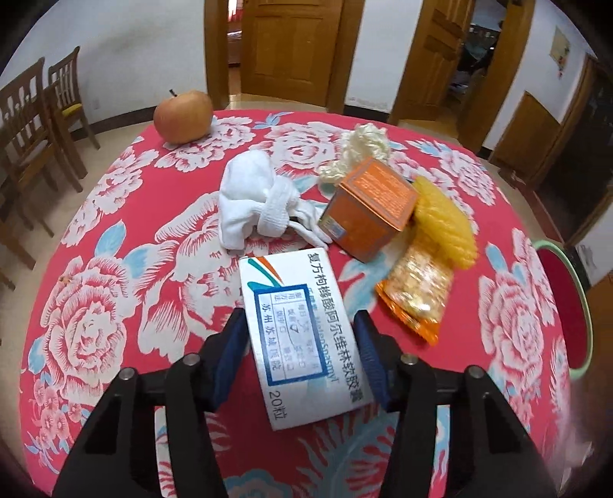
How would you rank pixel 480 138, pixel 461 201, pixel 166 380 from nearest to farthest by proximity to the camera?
pixel 166 380
pixel 461 201
pixel 480 138

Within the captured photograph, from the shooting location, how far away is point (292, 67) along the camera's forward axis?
1.405 m

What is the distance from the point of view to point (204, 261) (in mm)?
147

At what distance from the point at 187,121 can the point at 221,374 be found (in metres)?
0.241

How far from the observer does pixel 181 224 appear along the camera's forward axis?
16.3 centimetres

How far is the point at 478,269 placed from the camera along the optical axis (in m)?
0.169

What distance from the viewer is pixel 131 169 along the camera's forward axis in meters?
0.201

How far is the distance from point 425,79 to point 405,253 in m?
2.214

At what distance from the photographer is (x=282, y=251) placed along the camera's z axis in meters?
0.158

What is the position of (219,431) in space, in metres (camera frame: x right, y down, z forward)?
(-0.044, 0.092, 0.091)

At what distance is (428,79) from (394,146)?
206.6cm

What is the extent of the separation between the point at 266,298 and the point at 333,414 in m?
0.064

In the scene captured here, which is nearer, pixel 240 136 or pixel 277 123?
pixel 240 136

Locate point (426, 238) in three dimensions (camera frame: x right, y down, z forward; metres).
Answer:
(0.084, -0.010, 0.147)

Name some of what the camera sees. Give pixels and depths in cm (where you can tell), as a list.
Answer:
- white medicine box (296,325): 10.8 cm
- yellow foam net (440,222)
- crumpled white cloth (255,202): 13.5 cm
- orange snack wrapper (417,294): 13.0 cm
- apple (184,115): 19.2 cm
- cream foam net (362,148)

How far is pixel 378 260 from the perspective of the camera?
0.162m

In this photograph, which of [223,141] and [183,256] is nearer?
[183,256]

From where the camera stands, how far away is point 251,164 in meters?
0.135
